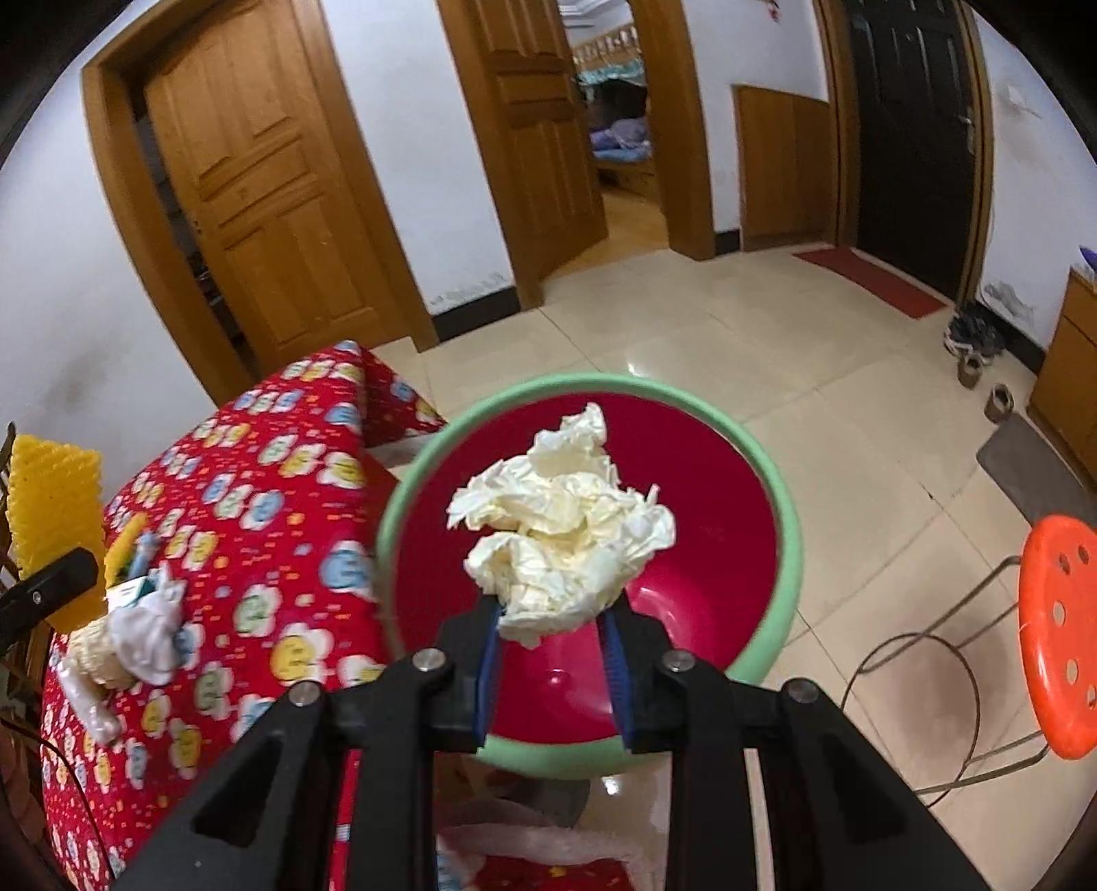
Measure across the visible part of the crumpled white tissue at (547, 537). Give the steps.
Real size ≈ 4.4 cm
Opposite edges: (478, 585), (622, 487)
Apparent size = √((622 − 478)² + (585 − 487)²) = 174 px
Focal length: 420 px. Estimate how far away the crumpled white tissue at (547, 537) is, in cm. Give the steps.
Depth = focal length × real size ÷ apparent size = 420 × 4.4 ÷ 174 = 10.6 cm
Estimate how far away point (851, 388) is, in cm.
97.3
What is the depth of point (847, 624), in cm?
58.1
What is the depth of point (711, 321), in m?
1.328
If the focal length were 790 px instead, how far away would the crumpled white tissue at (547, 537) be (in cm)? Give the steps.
Depth = focal length × real size ÷ apparent size = 790 × 4.4 ÷ 174 = 20.0 cm
